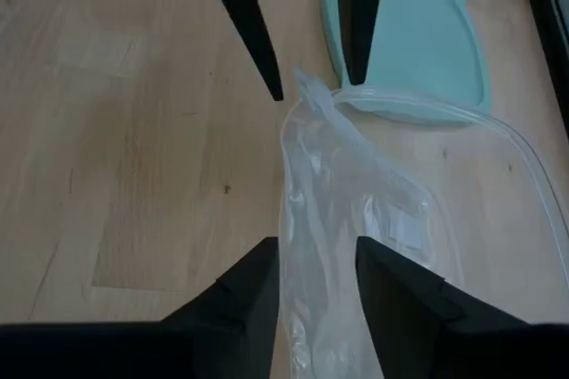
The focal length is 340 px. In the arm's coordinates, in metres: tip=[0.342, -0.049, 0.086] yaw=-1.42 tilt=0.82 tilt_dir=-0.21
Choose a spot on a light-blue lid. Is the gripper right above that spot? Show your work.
Light-blue lid: pixel (422, 53)
Going straight down, the gripper lands at: (247, 283)
Error right in the image ≈ 0.140 m
Error up in the image ≈ 0.196 m
Image right, in the arm's axes = (cos(yaw), sin(yaw)) = (cos(-1.42), sin(-1.42)) = (0.150, -0.989)
Image up, in the arm's axes = (-sin(yaw), cos(yaw)) = (0.989, 0.150)
Move = error right · image right + error up · image up = 0.140 · (0.150, -0.989) + 0.196 · (0.989, 0.150) = (0.215, -0.109) m
Goal = tip + move = (0.342, -0.049) + (0.215, -0.109) = (0.557, -0.158) m
Distance to move = √(0.215² + (-0.109)²) = 0.241 m
Lined up (within 0.02 m)? 0.241 ≥ 0.02, so no
